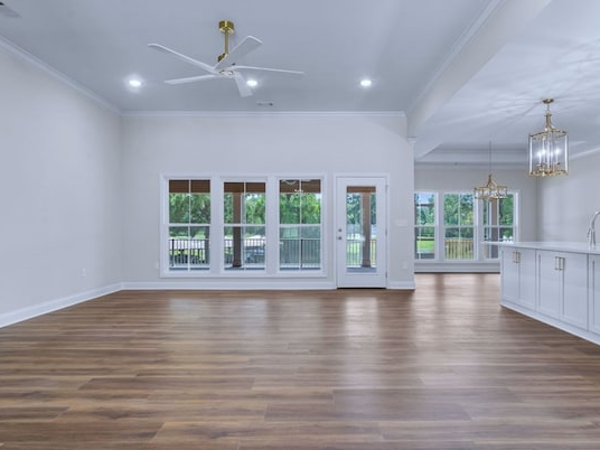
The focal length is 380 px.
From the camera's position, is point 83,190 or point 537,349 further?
point 83,190

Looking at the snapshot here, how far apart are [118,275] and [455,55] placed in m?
6.19

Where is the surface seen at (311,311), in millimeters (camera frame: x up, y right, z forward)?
(-1126, 159, 4938)

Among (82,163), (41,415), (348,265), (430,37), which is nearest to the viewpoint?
(41,415)

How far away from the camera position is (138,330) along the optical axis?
4.14 m

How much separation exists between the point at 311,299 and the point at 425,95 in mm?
3501

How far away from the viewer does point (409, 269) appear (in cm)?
670

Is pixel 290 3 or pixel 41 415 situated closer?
pixel 41 415

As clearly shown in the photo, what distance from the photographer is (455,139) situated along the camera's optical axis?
24.7 feet

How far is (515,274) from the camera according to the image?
492 centimetres

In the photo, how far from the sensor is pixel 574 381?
263 cm

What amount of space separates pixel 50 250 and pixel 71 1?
3.07 meters

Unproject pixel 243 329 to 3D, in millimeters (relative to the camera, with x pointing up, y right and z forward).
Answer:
(-1114, -596, 4086)

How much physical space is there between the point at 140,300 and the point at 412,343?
13.5 feet

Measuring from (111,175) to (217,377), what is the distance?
4.92 metres

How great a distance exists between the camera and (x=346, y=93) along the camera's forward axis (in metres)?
5.70

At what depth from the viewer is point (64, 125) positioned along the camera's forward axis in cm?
537

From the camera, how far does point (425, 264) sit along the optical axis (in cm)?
999

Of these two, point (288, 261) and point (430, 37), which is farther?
point (288, 261)

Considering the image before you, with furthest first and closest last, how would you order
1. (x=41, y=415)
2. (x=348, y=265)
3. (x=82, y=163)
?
(x=348, y=265)
(x=82, y=163)
(x=41, y=415)

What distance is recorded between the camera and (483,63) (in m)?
3.66

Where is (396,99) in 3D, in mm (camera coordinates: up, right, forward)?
(2001, 1544, 5936)

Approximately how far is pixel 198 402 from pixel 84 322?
278 cm
